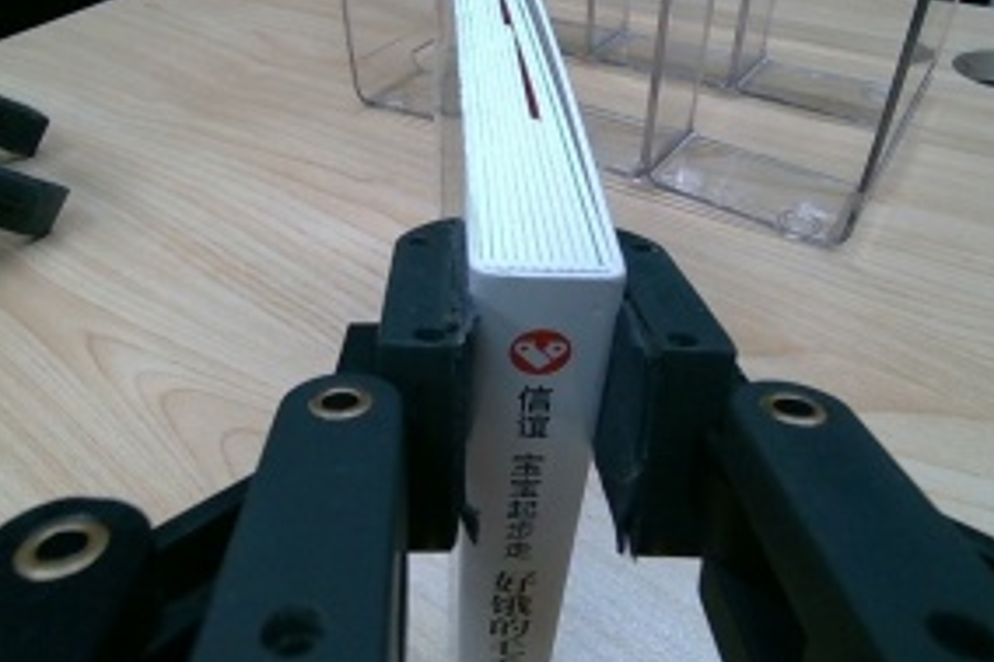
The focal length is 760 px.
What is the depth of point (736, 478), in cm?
7.0
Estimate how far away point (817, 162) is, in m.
0.323
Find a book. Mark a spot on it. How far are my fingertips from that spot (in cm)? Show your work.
Where the fingertips would meet: at (521, 306), depth: about 11.2 cm
Book: at (516, 106), depth: about 11.2 cm
Ahead = object depth - fingertip depth = 11.2 - 11.2 = 0.0 cm
Right of the fingertips: about -0.1 cm
Down from the fingertips: about -2.9 cm
Straight-line distance = sqrt(ahead^2 + right^2 + down^2) = sqrt(0.0^2 + (-0.1)^2 + (-2.9)^2) = 2.9 cm
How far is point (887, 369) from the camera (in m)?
0.231
